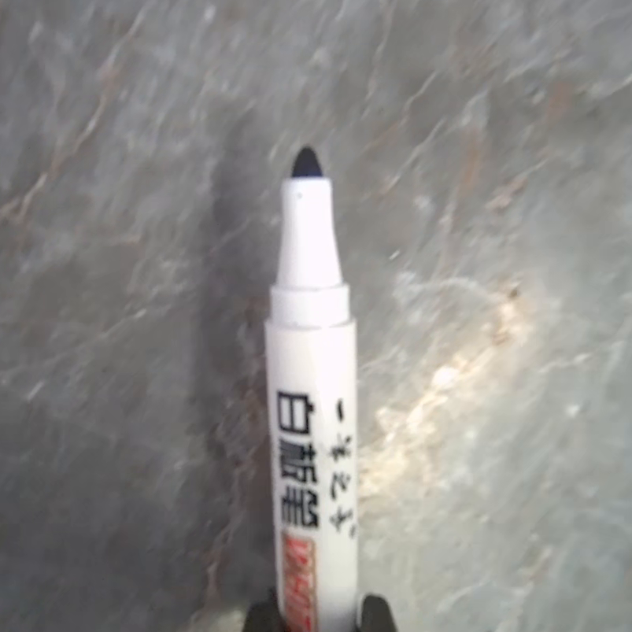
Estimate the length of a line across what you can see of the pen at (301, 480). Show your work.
True size ~ 1.3 cm
Edges: (272, 481), (355, 479)
Size in the image = sqrt((355 - 272)**2 + (481 - 479)**2) = 83 px
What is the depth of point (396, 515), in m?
0.110
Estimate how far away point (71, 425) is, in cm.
9.5
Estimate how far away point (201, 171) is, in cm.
9.4
